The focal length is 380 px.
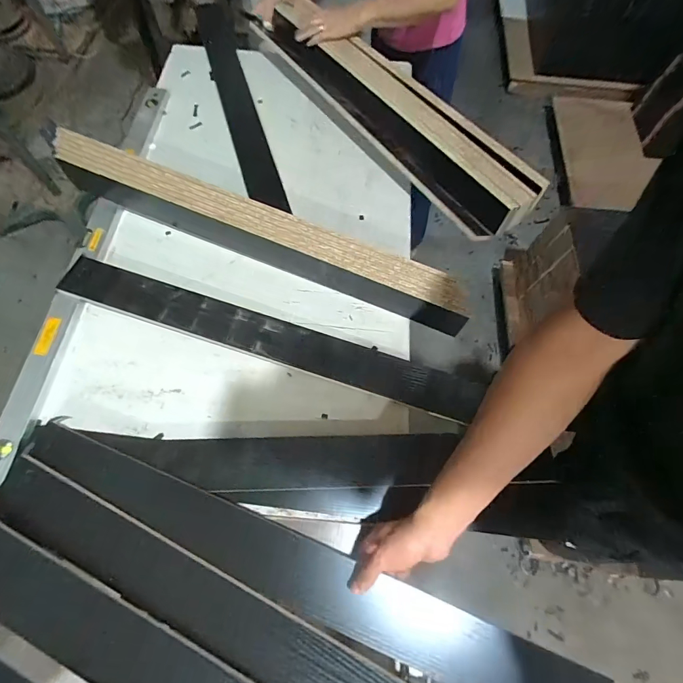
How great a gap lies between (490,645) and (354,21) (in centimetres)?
128.0

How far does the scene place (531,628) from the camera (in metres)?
1.247

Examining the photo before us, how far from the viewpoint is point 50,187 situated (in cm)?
176.1

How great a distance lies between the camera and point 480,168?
852 millimetres

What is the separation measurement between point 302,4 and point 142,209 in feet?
2.345

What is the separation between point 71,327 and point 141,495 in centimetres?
37.5

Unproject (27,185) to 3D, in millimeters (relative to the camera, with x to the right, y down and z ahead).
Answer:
(-1523, -756, 1855)

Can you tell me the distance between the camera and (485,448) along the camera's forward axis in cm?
47.1

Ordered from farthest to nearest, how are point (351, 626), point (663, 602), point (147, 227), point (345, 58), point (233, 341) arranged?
1. point (663, 602)
2. point (345, 58)
3. point (147, 227)
4. point (233, 341)
5. point (351, 626)

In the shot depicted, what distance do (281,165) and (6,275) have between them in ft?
4.997

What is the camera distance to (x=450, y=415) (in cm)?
70.1

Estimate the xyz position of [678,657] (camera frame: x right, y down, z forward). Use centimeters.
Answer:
(107.5, 100.8, 122.0)

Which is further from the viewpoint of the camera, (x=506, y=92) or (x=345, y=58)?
(x=506, y=92)

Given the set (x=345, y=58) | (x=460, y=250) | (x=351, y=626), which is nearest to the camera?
(x=351, y=626)

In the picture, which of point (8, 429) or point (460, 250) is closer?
point (8, 429)

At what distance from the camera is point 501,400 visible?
462mm

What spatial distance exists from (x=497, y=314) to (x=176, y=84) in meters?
1.388

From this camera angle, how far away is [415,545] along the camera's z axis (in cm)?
47.6

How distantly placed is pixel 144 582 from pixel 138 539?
5.5cm

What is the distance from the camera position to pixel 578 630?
125.0 cm

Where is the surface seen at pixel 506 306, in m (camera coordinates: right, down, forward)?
(0.698, -0.149, 1.619)

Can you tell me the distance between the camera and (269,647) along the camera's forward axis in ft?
1.628

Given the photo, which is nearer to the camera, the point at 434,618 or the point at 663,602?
the point at 434,618
